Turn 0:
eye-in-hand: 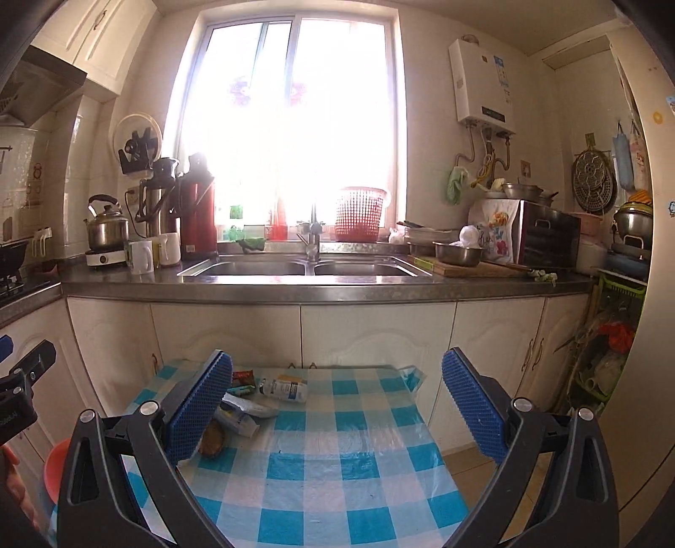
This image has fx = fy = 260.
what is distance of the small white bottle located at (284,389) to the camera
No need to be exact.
The small white bottle located at (284,389) sits about 469 mm away.

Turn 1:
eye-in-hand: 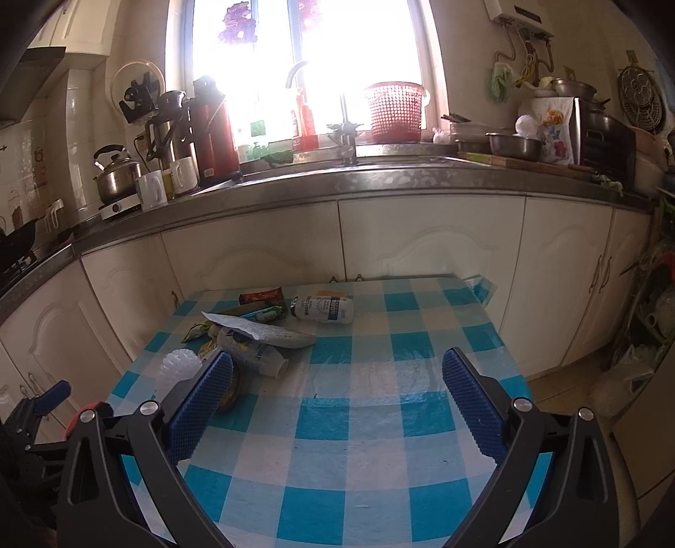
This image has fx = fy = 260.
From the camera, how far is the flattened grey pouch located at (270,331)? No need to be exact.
Estimated at 290 mm.

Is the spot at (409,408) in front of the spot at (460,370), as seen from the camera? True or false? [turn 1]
False

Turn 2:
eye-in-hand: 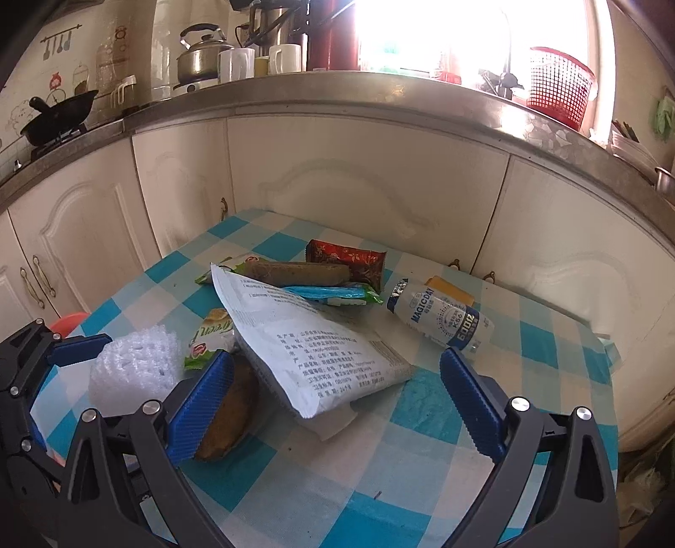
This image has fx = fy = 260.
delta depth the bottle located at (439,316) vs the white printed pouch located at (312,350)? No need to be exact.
I'd say 79 mm.

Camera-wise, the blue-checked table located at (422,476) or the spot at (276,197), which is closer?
Should be the blue-checked table located at (422,476).

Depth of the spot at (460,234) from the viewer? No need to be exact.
295 mm or so.

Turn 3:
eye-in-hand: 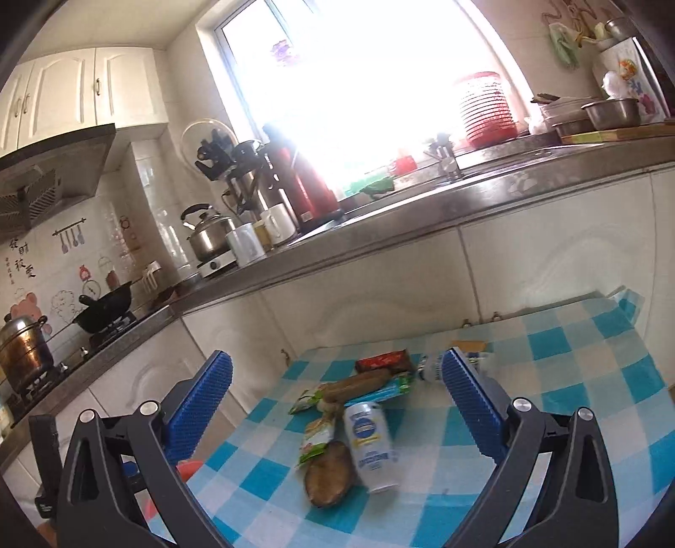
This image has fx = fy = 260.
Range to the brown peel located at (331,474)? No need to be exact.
Roughly 205 mm from the viewpoint.

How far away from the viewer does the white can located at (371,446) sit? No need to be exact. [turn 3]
202 mm.

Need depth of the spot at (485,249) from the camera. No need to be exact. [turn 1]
The spot at (485,249) sits about 491 mm away.

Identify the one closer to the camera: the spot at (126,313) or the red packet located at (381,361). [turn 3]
The nearer one is the red packet located at (381,361).

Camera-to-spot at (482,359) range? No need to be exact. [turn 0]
Roughly 696 mm from the viewpoint.

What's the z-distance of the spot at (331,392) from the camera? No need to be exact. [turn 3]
293 mm or so.

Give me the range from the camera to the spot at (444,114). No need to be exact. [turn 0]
Its depth is about 1006 mm.

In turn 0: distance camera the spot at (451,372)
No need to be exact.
Somewhere near 101 mm.

